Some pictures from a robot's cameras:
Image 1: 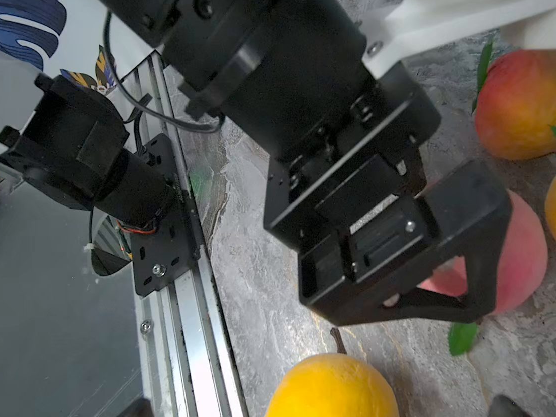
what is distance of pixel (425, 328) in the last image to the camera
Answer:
21.4 centimeters
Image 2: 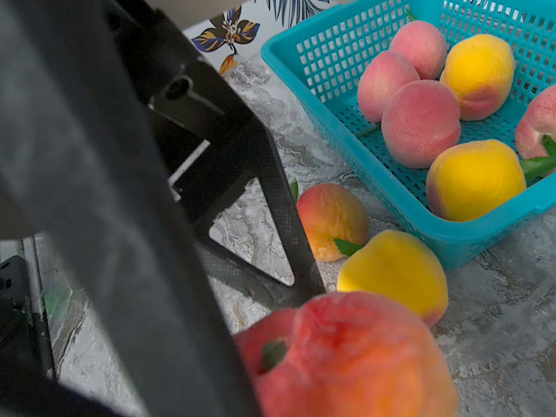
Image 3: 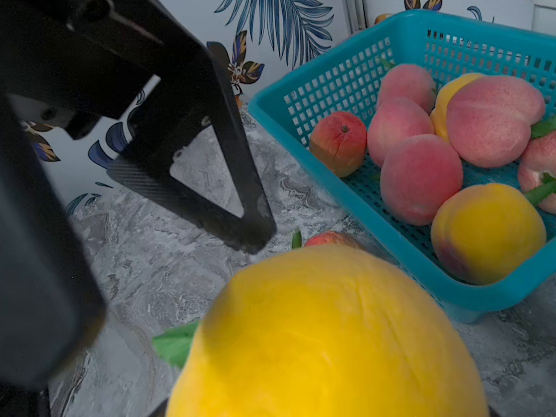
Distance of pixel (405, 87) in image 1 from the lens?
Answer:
10.0 centimeters
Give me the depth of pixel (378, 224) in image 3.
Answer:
22.3 centimeters
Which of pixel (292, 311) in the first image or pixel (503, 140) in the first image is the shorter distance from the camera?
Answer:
pixel (503, 140) in the first image
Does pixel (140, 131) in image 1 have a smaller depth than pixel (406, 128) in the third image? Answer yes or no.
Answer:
no
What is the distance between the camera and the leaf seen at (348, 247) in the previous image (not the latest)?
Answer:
26.4 centimeters
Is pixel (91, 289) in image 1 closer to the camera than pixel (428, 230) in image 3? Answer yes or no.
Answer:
no
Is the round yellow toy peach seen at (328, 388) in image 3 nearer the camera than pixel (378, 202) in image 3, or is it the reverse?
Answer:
the round yellow toy peach seen at (328, 388) in image 3
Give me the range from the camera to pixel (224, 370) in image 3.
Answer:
7.2 centimeters
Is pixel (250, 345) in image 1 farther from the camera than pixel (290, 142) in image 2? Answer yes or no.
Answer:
no
